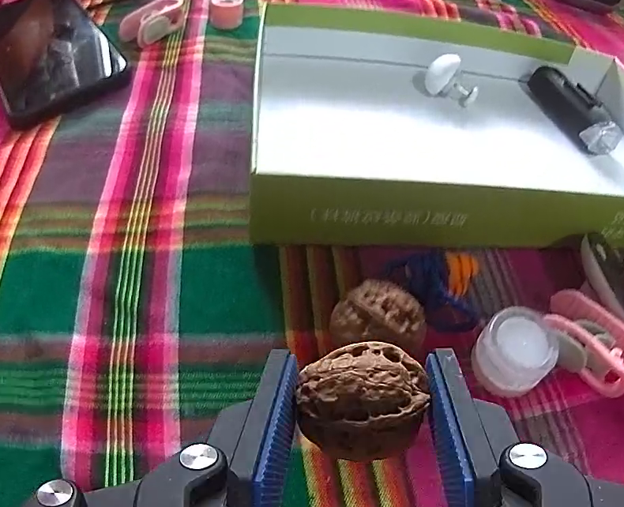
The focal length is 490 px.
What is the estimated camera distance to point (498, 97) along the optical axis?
0.889ft

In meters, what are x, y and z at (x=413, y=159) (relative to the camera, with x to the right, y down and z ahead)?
(0.048, -0.045, 0.225)

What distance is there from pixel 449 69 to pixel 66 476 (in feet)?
0.84

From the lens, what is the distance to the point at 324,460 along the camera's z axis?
0.454ft

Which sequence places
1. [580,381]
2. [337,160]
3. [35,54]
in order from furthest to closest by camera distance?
[35,54] → [337,160] → [580,381]

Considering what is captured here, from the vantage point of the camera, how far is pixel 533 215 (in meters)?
0.18

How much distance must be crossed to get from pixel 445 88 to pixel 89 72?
0.20 metres

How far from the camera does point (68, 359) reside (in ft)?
0.49

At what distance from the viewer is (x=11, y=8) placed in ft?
0.90

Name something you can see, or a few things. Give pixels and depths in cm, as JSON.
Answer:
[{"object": "brown walnut", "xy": [362, 399], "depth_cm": 10.5}, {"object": "phone", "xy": [52, 54], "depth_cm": 24.3}]

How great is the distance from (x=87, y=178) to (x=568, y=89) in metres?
0.27

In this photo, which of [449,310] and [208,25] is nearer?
[449,310]

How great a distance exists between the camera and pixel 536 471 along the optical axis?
7.1 centimetres

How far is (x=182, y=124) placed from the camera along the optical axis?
8.87 inches

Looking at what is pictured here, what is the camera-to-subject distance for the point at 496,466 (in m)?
0.07

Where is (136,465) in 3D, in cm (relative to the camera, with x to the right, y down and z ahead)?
(-5.4, 6.4, 13.1)

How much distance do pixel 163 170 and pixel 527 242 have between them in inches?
6.37

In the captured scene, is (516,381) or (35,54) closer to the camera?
(516,381)
